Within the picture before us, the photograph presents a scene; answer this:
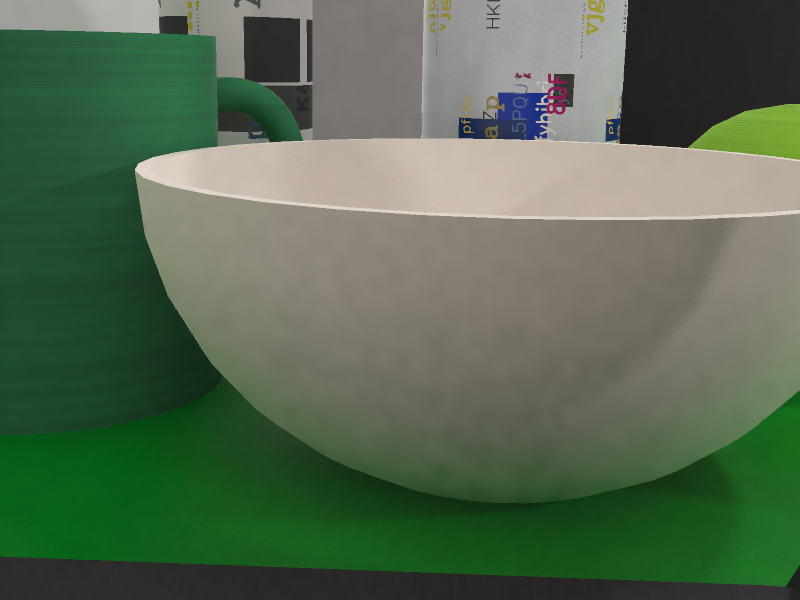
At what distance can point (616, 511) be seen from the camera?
213 mm

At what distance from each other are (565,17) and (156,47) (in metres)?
0.124

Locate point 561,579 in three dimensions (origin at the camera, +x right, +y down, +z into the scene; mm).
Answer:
(24, 42, 160)

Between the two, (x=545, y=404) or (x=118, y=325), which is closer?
(x=545, y=404)

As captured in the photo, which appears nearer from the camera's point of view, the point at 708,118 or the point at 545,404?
the point at 545,404

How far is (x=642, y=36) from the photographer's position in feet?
2.561

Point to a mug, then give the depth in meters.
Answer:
(86,221), 0.244 meters

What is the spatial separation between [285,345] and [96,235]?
0.085 m

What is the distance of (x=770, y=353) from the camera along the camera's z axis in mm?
180

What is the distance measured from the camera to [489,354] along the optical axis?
0.168m

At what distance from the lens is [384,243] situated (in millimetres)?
164

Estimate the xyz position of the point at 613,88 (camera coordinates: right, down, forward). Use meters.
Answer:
(0.065, -0.065, 0.327)

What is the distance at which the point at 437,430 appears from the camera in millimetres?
181

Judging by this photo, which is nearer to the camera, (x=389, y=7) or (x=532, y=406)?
(x=532, y=406)

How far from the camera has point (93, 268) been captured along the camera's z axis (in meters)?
0.247

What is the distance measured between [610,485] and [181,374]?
0.118 metres

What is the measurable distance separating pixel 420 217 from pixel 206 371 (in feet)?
0.446

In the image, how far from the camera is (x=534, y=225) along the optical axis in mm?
158
